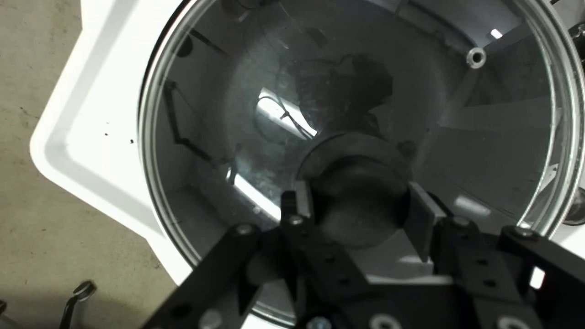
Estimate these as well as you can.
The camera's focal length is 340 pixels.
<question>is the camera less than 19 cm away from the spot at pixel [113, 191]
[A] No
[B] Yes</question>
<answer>[A] No</answer>
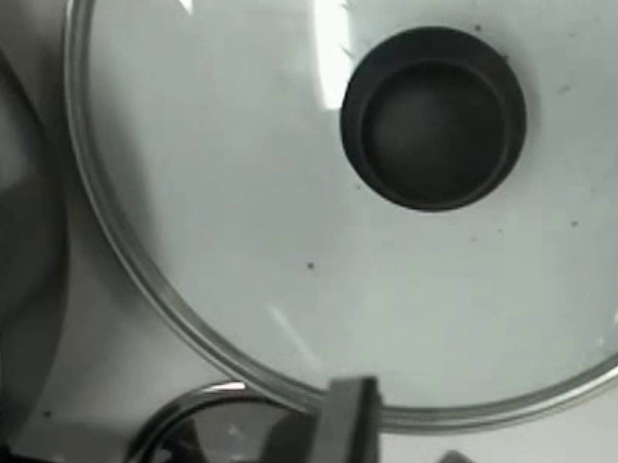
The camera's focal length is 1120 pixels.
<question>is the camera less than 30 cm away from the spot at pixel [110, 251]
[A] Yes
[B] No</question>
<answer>[B] No</answer>
